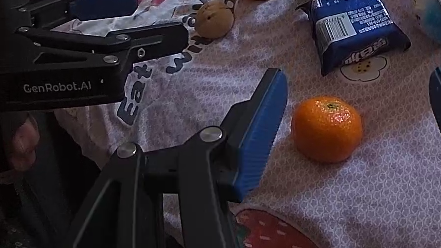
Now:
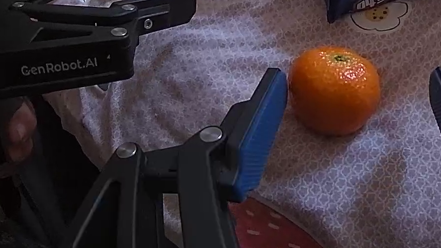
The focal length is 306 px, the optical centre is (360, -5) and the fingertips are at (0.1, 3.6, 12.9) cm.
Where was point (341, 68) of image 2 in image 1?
[332, 113]
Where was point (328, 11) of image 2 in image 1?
[322, 65]
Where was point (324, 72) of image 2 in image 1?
[319, 117]
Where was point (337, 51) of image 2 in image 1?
[329, 100]
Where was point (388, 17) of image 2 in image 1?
[370, 70]
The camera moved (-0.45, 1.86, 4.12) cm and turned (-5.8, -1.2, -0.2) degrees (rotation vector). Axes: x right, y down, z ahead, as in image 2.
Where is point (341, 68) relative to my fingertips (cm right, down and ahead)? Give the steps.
Same point in image 1: (332, 113)
Lens distortion: too large to triangulate
Estimated depth: about 12.3 cm
Right of the camera = (x - centre x) * depth / focal length = (341 - 360) * 12.3 / 306 = -0.8 cm
Down from the camera = (y - centre y) * depth / focal length = (68 - (-5)) * 12.3 / 306 = 2.9 cm
Offset = (right, down, depth) - fingertips = (-0.8, 2.9, 12.3) - (0.1, 3.6, 12.9) = (-0.9, -0.7, -0.6) cm
Between the fingers? yes
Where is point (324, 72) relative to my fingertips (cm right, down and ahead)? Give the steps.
Same point in image 1: (319, 117)
Lens distortion: too large to triangulate
Estimated depth: about 11.9 cm
Right of the camera = (x - centre x) * depth / focal length = (324 - 360) * 11.9 / 306 = -1.4 cm
Down from the camera = (y - centre y) * depth / focal length = (72 - (-5)) * 11.9 / 306 = 3.0 cm
Offset = (right, down, depth) - fingertips = (-1.4, 3.0, 11.9) - (0.1, 3.6, 12.9) = (-1.5, -0.6, -1.0) cm
Between the fingers? yes
